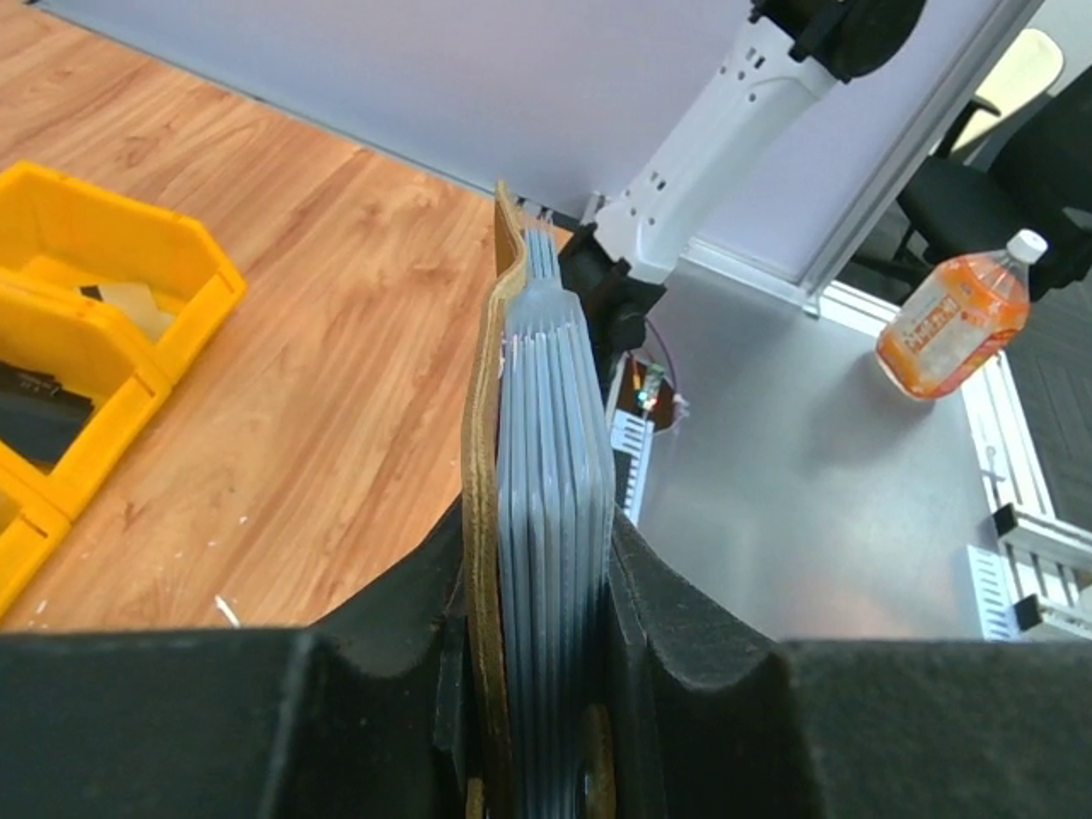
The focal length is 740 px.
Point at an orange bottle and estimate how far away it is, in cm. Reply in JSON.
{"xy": [964, 311], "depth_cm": 75.5}
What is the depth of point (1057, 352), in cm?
276.4
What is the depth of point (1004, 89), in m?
2.31
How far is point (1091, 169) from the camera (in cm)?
215.6
